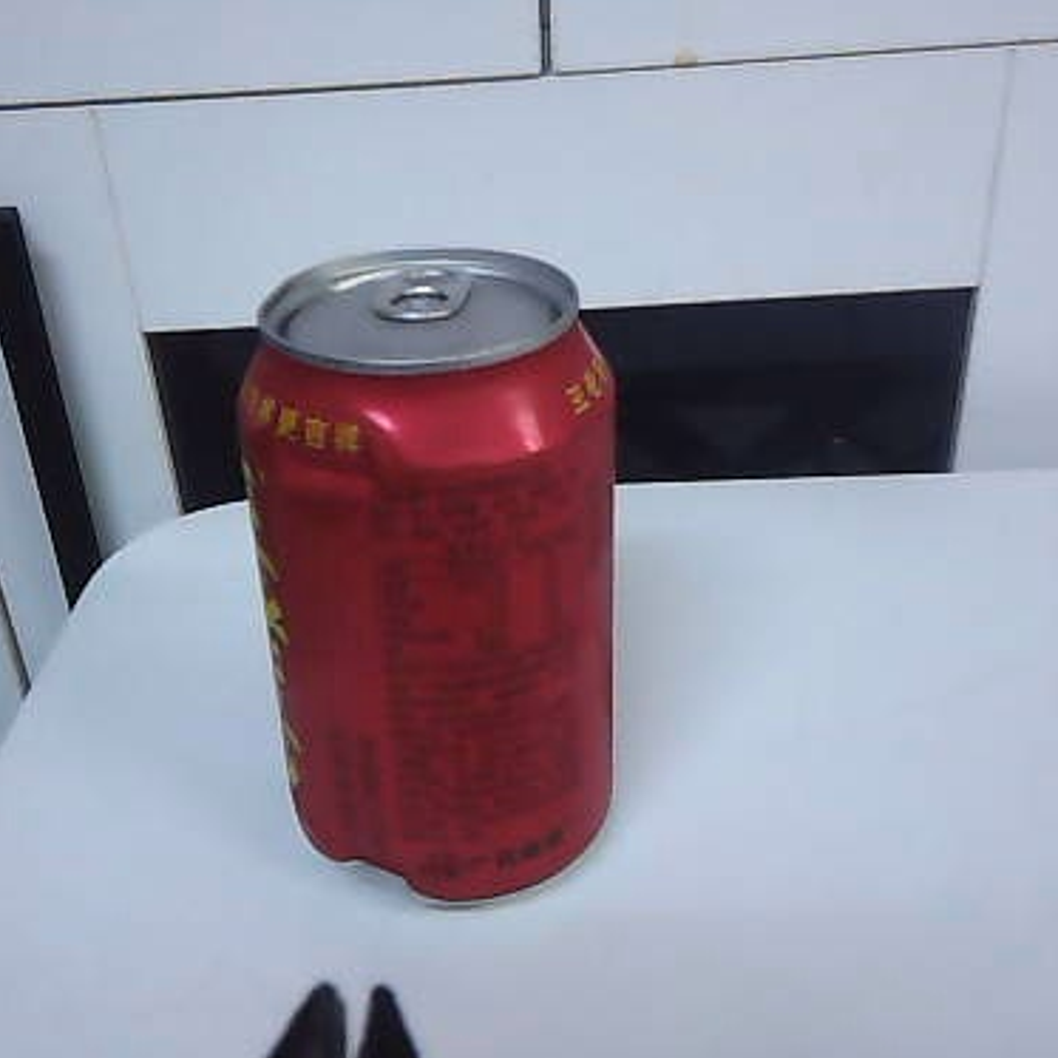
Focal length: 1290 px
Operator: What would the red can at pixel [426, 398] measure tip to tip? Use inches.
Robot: 5 in
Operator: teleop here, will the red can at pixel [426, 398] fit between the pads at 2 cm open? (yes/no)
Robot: no
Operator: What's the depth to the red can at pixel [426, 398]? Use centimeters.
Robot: 19 cm
